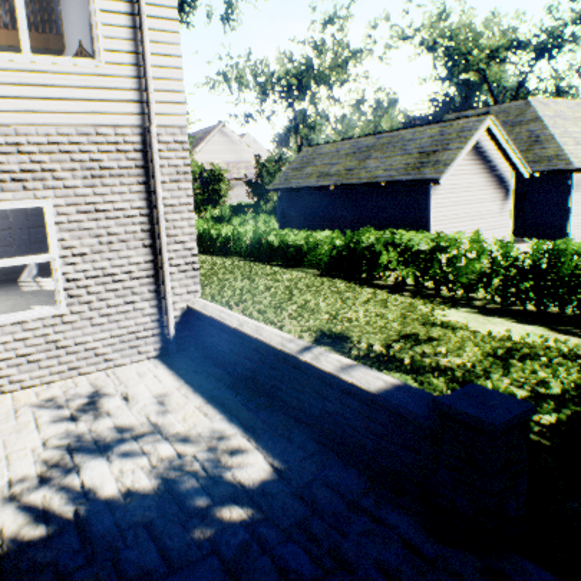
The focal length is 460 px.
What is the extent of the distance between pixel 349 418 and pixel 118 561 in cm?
222

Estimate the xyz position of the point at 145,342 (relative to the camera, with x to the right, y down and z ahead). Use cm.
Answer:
(-227, 80, 693)

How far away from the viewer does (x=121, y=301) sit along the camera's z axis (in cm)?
660

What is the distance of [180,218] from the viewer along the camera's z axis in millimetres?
6939

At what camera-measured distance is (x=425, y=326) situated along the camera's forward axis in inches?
382

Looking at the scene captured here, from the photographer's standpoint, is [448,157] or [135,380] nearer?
[135,380]

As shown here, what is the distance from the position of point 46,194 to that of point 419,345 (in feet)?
21.5

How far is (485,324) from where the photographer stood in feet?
35.7

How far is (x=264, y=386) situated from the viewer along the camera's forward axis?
559cm

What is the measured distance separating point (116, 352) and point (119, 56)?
168 inches

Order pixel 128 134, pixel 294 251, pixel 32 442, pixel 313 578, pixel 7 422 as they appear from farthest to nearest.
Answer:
pixel 294 251 > pixel 128 134 > pixel 7 422 > pixel 32 442 > pixel 313 578

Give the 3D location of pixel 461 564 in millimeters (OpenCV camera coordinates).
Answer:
(1092, 1794, 3263)

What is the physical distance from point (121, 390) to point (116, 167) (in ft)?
10.3

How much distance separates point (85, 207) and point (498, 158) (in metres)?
18.3

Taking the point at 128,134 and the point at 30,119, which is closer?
the point at 30,119

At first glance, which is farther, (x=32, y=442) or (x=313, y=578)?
(x=32, y=442)

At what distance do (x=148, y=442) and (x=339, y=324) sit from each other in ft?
18.1

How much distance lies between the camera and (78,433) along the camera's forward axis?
16.0ft

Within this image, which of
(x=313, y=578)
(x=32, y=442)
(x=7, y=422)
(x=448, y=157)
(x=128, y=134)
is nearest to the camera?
(x=313, y=578)

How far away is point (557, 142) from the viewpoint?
2492 centimetres

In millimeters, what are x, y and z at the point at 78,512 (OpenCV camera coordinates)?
(-1757, 1824, 3669)

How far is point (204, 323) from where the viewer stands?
22.3ft

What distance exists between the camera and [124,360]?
6772mm
